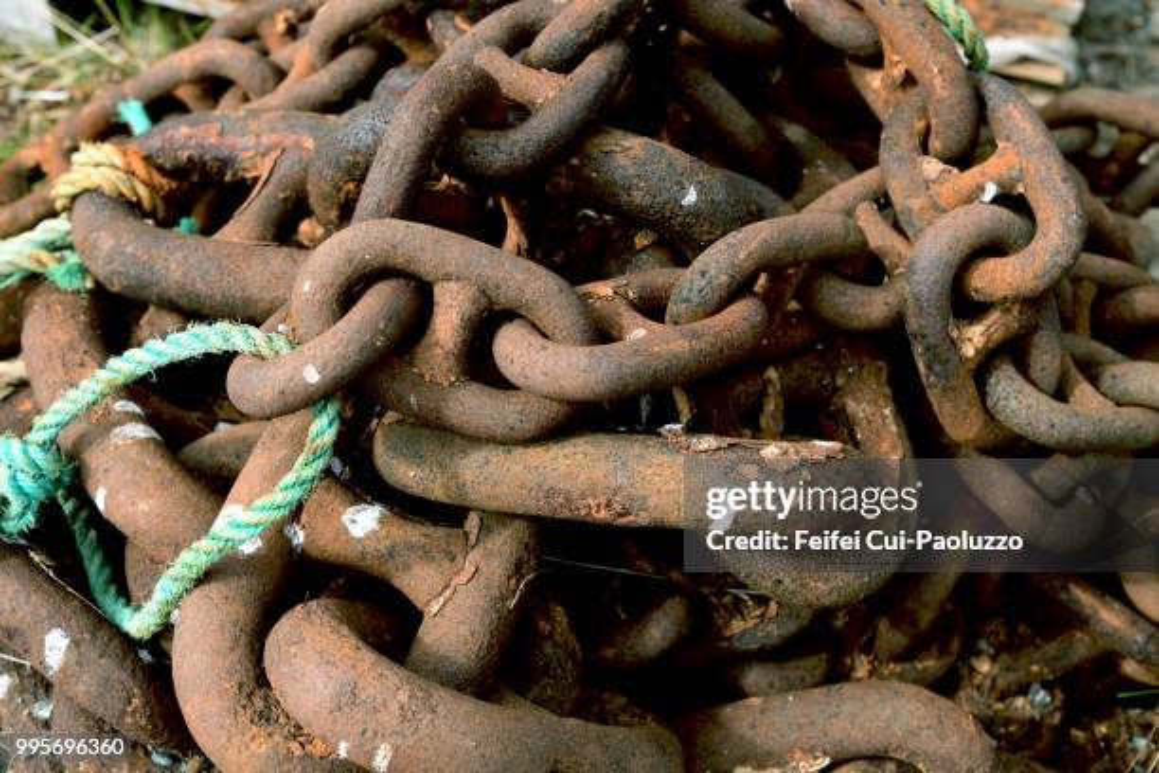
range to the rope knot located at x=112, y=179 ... 123.7cm
